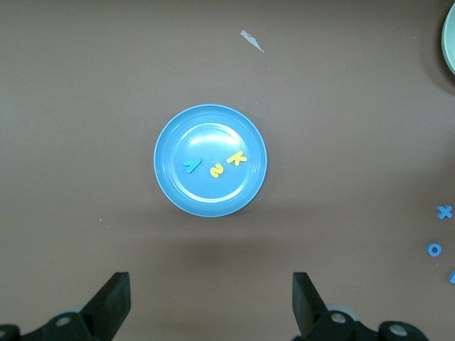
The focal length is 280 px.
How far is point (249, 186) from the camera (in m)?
0.492
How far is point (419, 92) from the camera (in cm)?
50.0
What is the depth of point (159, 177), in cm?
48.2
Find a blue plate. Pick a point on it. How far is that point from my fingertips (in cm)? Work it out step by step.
Where the fingertips would meet: pixel (212, 277), depth ≈ 16.4 cm
Blue plate: pixel (210, 155), depth ≈ 49.7 cm
Ahead = object depth − fingertip depth = 49.7 − 16.4 = 33.3 cm
Right of the fingertips ≈ -2.4 cm
Down from the fingertips ≈ -9.4 cm
Straight-line distance = √(ahead² + right² + down²) = √(33.3² + (-2.4)² + (-9.4)²) = 34.7 cm
